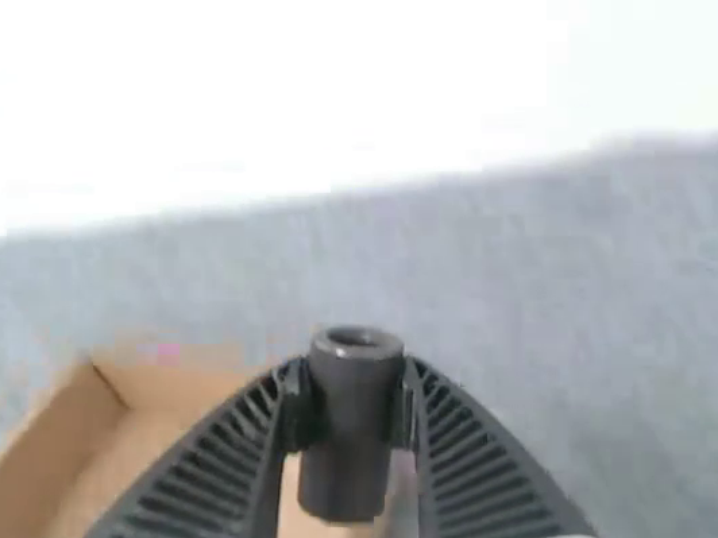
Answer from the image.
In terms of depth, which comes first from the camera: the black sleeve at (348,434) or point (145,62)?

the black sleeve at (348,434)

How far off is point (153,85) from whoever took this picture?

42.2 centimetres

From the camera, how far is point (284,39)?

39.2 centimetres

Report the depth value at point (159,277).

44.5 centimetres

i need the depth for point (667,37)

36.9 centimetres

